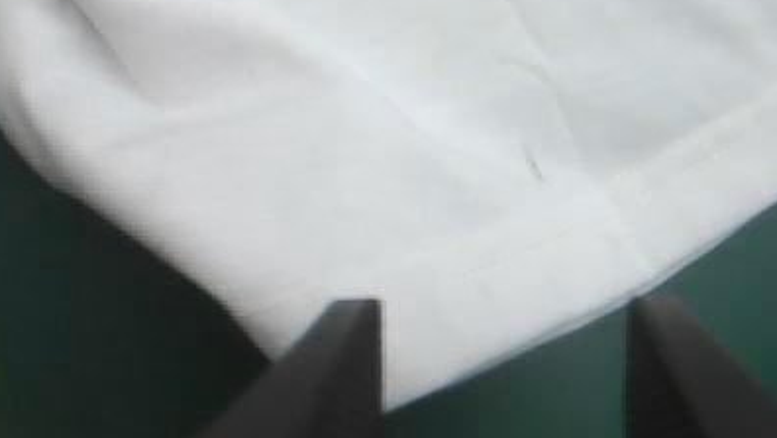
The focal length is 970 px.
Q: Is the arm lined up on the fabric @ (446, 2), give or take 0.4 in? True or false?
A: false
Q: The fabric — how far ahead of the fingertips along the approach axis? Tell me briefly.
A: 3.8 in.
